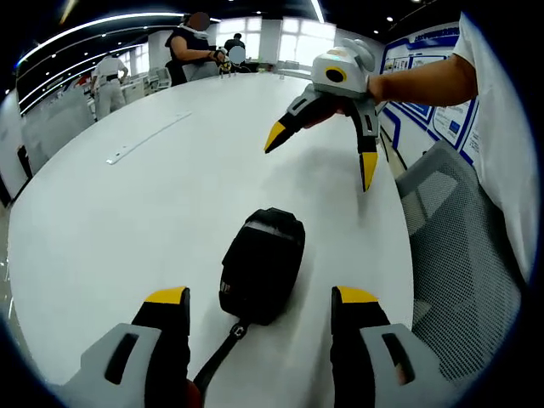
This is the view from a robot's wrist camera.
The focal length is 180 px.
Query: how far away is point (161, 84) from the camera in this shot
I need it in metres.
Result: 2.536 m
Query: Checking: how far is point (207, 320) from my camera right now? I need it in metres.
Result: 0.135 m
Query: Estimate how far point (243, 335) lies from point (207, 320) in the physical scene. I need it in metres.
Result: 0.036 m
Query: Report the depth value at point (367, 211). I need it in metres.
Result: 0.252 m
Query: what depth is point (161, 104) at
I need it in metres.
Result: 0.585 m
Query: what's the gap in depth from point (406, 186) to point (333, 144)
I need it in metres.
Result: 0.088 m
